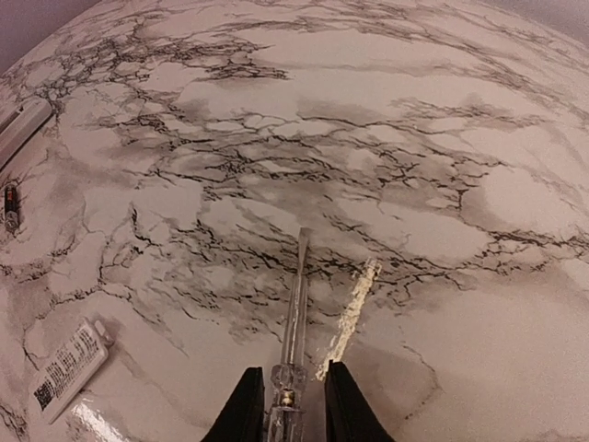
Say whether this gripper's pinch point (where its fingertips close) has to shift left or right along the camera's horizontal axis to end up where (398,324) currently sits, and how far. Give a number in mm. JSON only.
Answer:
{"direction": "right", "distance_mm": 41}

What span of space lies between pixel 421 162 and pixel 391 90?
0.066m

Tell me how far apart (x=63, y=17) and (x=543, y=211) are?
830 mm

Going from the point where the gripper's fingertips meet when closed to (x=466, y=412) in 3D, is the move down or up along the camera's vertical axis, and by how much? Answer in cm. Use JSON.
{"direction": "down", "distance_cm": 2.2}

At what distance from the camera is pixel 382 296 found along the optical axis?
0.121 m

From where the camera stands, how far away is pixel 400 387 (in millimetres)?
101

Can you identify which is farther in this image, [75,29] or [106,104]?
[75,29]

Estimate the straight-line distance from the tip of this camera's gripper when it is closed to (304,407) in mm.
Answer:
17

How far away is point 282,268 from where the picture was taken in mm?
131

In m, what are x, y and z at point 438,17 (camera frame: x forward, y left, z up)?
(0.266, -0.161, 0.216)

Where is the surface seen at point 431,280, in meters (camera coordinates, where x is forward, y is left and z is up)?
(0.122, -0.060, -0.026)

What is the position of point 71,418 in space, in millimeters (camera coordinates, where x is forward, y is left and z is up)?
(97, 95, -88)

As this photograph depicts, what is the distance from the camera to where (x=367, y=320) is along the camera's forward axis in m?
0.116

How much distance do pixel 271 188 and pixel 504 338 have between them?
12.8 centimetres

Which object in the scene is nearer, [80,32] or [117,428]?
[117,428]

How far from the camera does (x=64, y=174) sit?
179mm

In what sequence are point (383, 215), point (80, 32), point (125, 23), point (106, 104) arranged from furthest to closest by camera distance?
point (80, 32) > point (125, 23) > point (106, 104) > point (383, 215)

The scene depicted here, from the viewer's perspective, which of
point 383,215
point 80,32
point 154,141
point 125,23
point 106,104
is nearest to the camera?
point 383,215

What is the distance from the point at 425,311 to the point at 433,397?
3.5cm

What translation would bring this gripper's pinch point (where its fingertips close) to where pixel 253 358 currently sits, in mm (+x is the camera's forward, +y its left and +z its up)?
(18, 15, -2)

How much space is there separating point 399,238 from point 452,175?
51 mm

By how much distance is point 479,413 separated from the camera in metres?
0.090

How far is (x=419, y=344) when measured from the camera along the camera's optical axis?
0.356 ft

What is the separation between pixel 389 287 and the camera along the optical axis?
12.2cm

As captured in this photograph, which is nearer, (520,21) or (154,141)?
(154,141)

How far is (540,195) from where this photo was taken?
13.9 cm

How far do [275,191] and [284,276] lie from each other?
0.146 feet
